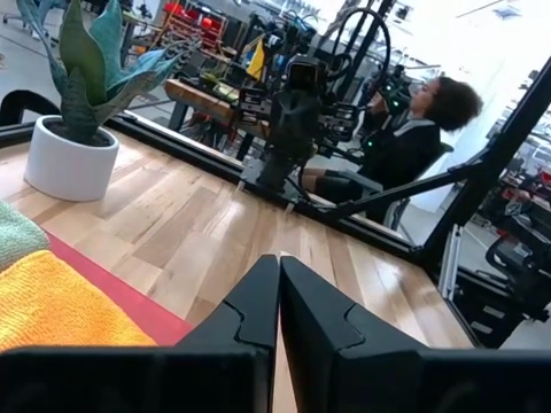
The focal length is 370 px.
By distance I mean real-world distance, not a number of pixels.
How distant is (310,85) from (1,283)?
0.519 metres

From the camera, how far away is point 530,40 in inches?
164.34

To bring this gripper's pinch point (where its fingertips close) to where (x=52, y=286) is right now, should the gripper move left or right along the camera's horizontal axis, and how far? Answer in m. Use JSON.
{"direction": "left", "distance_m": 0.135}

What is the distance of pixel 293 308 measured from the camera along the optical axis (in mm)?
82

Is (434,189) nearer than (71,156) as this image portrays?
No

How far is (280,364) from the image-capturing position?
36.0cm

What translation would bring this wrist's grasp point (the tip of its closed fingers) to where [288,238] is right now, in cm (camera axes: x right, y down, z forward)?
(1.9, 3.5, 54.1)

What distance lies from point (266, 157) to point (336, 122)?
0.756 ft

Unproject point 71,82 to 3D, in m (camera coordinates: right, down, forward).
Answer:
(-0.223, -0.136, 0.391)

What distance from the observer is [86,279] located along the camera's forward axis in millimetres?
250

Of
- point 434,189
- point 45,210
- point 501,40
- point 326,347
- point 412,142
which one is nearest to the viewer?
point 326,347

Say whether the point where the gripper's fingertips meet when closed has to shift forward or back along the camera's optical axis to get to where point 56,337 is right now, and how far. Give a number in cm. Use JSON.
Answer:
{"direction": "forward", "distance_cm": 8.1}

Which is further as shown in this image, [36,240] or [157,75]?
[157,75]

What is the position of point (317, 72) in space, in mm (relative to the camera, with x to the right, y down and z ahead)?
(66, -213, 598)

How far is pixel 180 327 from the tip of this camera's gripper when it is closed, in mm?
176

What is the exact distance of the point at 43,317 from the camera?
0.193 m

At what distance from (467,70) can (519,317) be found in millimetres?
4393

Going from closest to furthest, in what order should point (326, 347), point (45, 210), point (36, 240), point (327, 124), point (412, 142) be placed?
point (326, 347), point (36, 240), point (45, 210), point (327, 124), point (412, 142)

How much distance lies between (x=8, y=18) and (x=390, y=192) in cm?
615.5

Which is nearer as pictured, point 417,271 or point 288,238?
point 288,238

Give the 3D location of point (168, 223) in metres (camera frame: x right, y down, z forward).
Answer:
(-0.150, 0.023, 0.508)

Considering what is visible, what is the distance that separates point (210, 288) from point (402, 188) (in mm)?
502

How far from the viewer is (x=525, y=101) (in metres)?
0.704

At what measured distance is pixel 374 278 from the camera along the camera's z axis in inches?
25.88

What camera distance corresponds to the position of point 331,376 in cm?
6.1

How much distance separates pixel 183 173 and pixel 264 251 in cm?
25.2

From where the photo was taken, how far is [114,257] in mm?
390
